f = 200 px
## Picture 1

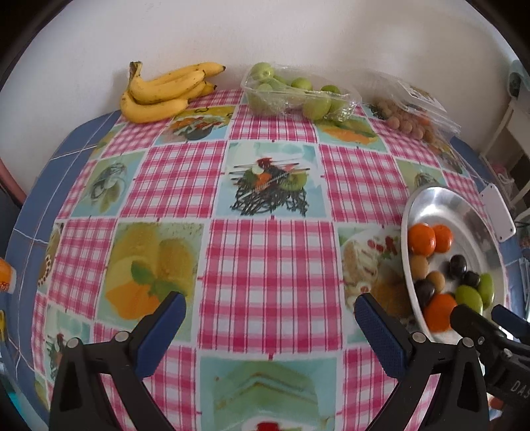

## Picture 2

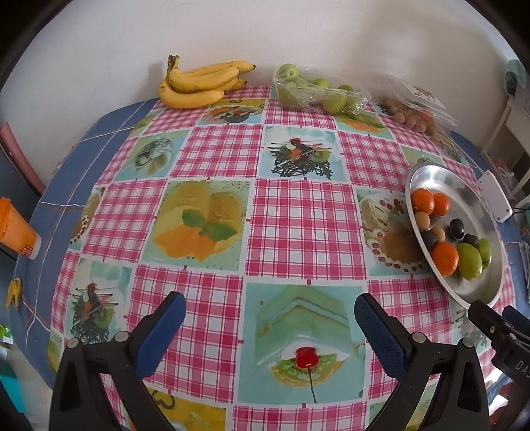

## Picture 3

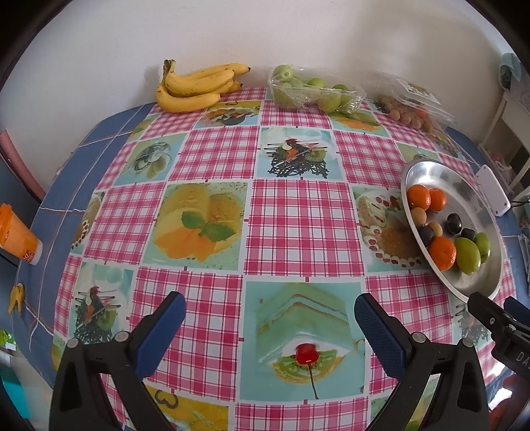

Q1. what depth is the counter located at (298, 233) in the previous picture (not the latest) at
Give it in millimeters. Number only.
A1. 215

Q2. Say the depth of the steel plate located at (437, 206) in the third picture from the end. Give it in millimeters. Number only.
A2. 208

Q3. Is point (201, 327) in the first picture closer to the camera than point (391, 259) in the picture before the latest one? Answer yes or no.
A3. Yes.

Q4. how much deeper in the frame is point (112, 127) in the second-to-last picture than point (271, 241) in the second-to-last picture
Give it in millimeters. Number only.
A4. 153

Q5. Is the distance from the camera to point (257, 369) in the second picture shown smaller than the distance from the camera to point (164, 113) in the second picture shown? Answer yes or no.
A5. Yes.

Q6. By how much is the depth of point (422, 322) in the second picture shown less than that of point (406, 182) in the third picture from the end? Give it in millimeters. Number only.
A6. 78

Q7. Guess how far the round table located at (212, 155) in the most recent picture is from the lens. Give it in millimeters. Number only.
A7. 282

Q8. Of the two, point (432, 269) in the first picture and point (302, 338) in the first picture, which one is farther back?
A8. point (432, 269) in the first picture

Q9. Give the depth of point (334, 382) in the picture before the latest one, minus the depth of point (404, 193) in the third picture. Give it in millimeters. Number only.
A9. -62

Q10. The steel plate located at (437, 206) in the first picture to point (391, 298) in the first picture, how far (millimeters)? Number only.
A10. 158

